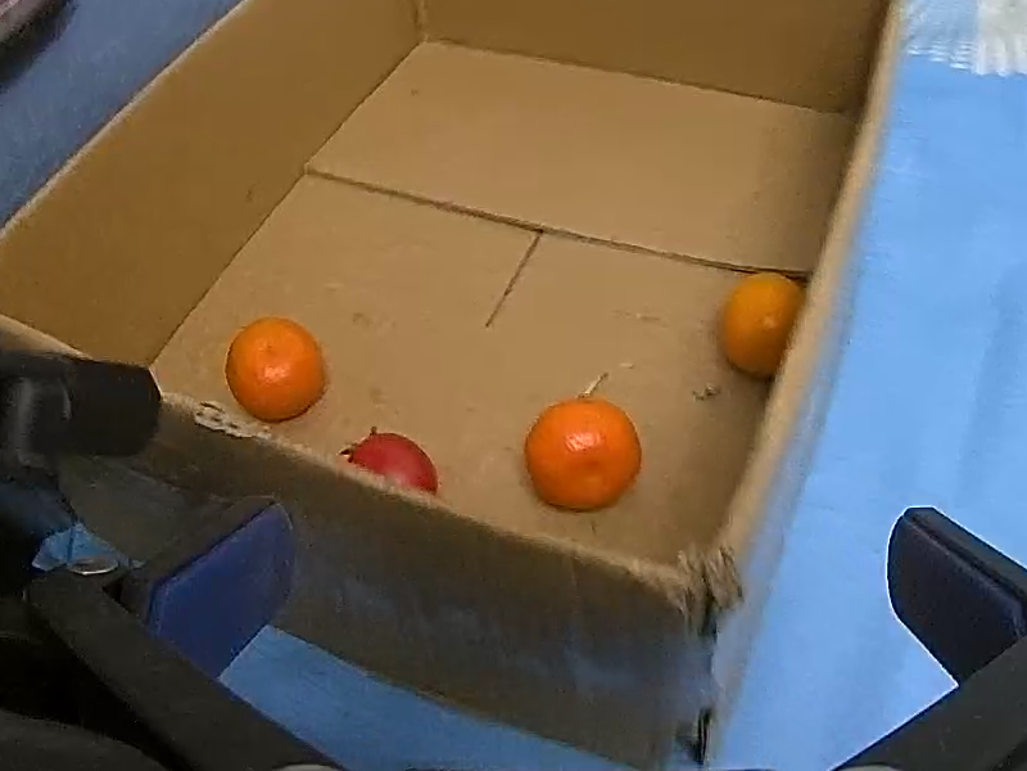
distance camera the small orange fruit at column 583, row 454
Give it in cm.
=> The camera is 31.6 centimetres from the small orange fruit at column 583, row 454.
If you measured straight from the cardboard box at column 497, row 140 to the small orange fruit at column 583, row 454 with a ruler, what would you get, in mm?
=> Approximately 225 millimetres.
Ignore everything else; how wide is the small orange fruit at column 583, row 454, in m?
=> Looks like 0.040 metres.
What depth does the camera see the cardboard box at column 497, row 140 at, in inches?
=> 19.4 inches.
